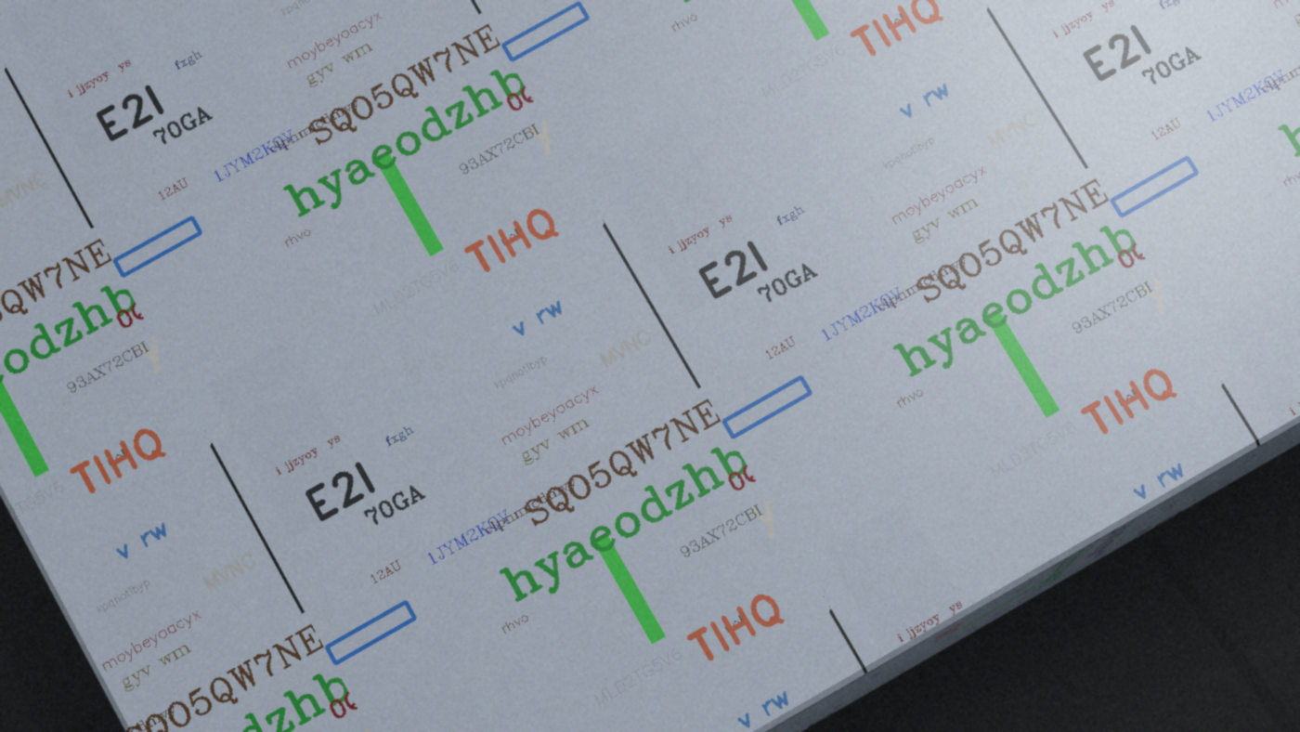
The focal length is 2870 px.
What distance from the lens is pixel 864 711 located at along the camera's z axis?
459mm

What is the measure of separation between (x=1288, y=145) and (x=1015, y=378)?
53 millimetres

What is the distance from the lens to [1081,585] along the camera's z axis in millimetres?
462

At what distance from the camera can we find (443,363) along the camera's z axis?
41.2 centimetres

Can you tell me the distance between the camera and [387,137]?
41.9cm

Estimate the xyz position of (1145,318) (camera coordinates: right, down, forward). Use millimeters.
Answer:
(71, -7, 411)

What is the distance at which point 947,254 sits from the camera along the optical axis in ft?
1.36

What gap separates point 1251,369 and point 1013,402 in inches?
1.35

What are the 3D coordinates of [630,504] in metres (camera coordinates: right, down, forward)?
(-0.003, 0.020, 0.408)

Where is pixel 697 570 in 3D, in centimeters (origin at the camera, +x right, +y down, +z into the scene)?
(0.7, 2.9, 40.6)

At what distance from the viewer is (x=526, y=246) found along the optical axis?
16.35 inches

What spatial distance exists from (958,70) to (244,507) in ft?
0.40

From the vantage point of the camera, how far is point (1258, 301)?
1.348ft

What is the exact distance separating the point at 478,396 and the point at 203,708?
0.192 ft

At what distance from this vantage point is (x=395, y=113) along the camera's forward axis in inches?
16.52

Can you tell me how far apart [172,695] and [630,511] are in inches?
2.74

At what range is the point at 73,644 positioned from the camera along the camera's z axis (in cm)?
46.4

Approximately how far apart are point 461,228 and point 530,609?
0.06 metres
